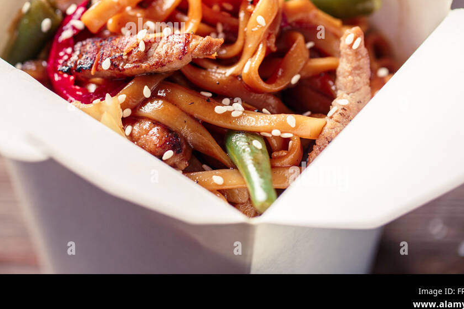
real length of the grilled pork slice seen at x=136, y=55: 43 mm.
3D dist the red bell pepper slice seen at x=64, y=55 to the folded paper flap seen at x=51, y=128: 47 mm.
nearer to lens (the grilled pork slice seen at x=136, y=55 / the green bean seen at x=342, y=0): The grilled pork slice.
